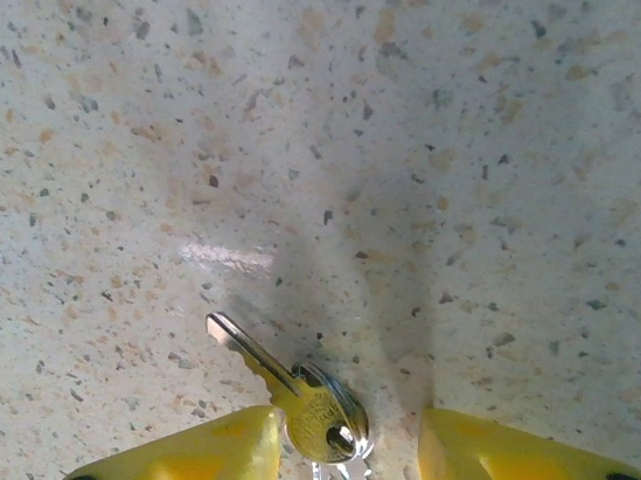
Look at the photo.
The distance from the camera to the key near <298, 400> is nine centimetres.
The z-distance from the camera to the spot at pixel <535, 328> is eight centimetres.
The camera is separated from the desk near <490, 148> by seven centimetres.
